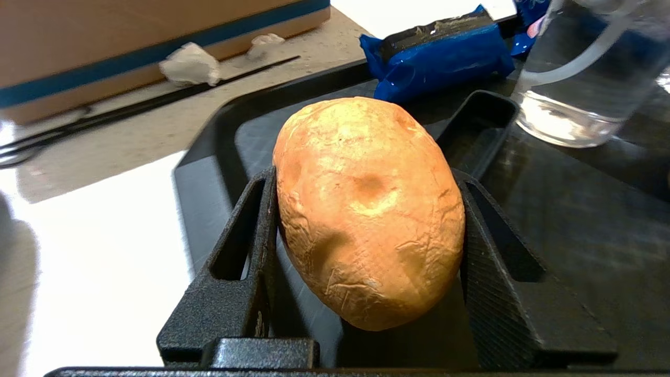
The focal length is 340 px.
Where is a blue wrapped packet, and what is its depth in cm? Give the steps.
Position in the image: (440, 58)
Edge pixels: (370, 72), (502, 37)
Size in pixels = √((502 − 370)² + (72 − 37)²) = 137 px
Actual size ≈ 9.3 cm
Depth = focal length × actual size ÷ size in pixels = 340 × 9.3 ÷ 137 = 23.1 cm
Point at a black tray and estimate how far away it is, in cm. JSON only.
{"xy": [576, 210], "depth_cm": 18.7}
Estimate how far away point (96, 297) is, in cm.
17.5
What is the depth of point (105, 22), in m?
0.238
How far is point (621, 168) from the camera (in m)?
0.202
